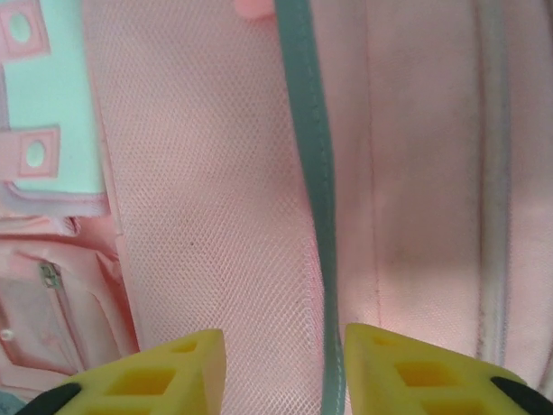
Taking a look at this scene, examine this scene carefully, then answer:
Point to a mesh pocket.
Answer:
(207, 217)

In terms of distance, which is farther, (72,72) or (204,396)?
(72,72)

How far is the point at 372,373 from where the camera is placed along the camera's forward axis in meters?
0.068

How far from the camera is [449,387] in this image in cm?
6.1

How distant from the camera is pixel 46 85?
0.533ft

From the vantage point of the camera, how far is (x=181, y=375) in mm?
67

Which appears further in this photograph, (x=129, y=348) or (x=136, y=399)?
(x=129, y=348)

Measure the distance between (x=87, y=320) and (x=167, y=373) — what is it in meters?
0.124

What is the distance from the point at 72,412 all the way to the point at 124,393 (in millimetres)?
12

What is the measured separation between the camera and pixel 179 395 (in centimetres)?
6.0

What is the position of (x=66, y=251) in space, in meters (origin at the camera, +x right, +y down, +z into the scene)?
(-0.102, 0.021, 0.170)

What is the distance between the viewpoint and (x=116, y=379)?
0.067 meters

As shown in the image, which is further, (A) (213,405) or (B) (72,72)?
(B) (72,72)

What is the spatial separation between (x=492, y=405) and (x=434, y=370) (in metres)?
0.015

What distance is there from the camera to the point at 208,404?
76 mm

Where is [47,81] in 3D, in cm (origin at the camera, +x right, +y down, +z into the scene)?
(-10.6, -5.8, 16.2)

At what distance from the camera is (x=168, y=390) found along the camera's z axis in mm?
62
